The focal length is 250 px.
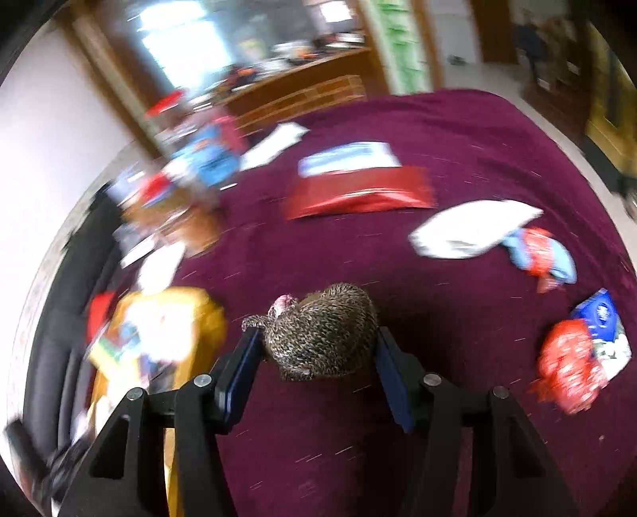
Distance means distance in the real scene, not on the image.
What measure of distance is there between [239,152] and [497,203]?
0.495 metres

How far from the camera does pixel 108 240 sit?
3.223 ft

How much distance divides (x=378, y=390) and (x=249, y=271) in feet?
0.671

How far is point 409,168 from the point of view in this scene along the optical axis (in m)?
0.282

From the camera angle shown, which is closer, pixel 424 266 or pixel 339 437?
pixel 339 437

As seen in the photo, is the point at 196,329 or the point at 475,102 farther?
the point at 475,102

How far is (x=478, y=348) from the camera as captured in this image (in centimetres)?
15.8

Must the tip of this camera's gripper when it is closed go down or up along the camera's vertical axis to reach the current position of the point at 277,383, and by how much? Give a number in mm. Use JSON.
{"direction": "down", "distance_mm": 70}

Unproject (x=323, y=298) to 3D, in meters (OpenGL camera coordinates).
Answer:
(0.003, -0.014, -0.115)

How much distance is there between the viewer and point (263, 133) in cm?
52.5

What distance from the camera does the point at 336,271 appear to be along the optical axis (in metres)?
0.252

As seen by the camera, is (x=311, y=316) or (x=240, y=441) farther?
(x=240, y=441)

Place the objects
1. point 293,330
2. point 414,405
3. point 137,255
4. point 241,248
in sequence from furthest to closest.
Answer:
point 137,255 > point 241,248 > point 293,330 > point 414,405

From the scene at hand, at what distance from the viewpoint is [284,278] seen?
270mm

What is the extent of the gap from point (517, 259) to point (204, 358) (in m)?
0.325

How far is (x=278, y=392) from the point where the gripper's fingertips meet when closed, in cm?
11.0

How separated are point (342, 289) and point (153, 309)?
12.06 inches

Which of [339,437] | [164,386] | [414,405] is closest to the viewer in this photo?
[414,405]

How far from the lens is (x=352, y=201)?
0.278 metres

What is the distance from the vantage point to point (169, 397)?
65 mm

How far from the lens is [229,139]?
44.2 cm

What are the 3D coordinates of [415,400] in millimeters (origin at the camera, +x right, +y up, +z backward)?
(31, -42, -65)

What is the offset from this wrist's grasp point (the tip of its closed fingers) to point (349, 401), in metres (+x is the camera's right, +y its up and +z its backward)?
(0.025, -0.072, -0.046)

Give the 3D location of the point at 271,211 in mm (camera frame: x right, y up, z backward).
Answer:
(-67, 83, -350)

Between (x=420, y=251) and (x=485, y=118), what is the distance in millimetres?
338

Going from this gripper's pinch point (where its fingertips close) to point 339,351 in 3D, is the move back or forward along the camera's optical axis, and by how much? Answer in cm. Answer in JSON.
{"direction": "back", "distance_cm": 2.8}

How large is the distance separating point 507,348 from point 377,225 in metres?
0.186
